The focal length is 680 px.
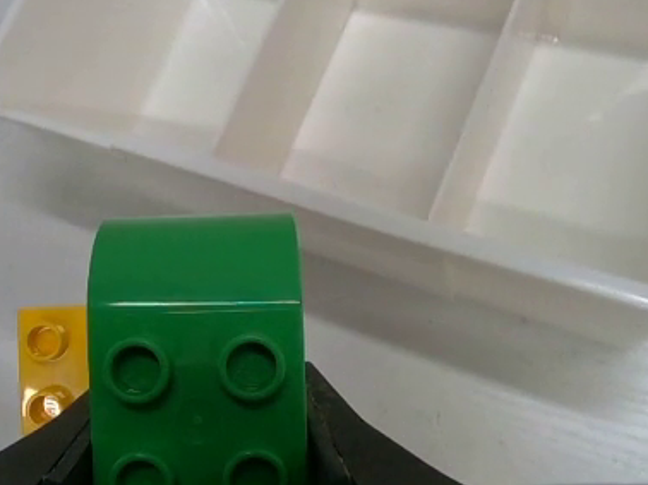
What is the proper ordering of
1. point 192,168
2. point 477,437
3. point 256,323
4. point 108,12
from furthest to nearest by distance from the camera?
point 108,12, point 477,437, point 192,168, point 256,323

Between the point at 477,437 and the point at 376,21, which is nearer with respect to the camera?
the point at 477,437

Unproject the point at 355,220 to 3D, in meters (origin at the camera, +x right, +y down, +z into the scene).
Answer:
(0.009, -0.006, 0.204)

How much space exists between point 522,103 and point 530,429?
135mm

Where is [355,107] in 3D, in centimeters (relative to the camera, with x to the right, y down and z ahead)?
(1.4, -6.1, 31.9)

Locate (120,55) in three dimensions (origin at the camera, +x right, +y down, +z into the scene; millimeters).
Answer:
(-100, -92, 331)

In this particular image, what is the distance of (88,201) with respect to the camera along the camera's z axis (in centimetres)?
34.5

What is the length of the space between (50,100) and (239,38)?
0.344 feet

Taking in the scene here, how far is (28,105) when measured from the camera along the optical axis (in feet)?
0.941

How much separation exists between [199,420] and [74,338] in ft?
0.218

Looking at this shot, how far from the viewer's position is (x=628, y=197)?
28.0 centimetres

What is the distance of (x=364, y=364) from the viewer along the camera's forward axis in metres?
0.283

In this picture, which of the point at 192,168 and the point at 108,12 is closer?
the point at 192,168

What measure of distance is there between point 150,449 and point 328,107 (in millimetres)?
250

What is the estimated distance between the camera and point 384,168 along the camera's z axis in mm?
306

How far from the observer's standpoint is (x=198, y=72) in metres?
0.352

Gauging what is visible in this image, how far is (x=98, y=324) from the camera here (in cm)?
9.3

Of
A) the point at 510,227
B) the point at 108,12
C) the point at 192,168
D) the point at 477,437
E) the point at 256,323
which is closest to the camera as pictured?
the point at 256,323

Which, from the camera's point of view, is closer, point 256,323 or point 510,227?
point 256,323

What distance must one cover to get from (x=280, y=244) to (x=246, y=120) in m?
0.175

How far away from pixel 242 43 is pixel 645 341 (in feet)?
0.753

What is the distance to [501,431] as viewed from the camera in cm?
26.3

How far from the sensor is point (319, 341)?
11.46 inches
